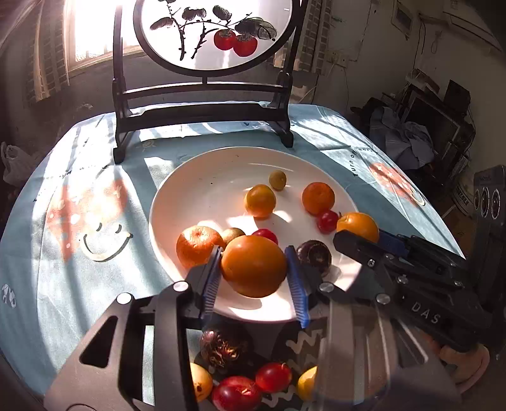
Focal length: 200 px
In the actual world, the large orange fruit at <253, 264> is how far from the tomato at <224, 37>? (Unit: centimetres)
36.6 centimetres.
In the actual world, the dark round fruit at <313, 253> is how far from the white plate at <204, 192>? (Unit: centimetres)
16.1 centimetres.
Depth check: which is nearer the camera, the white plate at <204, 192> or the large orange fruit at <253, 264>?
The large orange fruit.
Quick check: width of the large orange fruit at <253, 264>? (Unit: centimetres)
3.6 centimetres.
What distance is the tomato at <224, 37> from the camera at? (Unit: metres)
0.255 metres.
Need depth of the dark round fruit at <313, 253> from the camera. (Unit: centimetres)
18.6 centimetres.
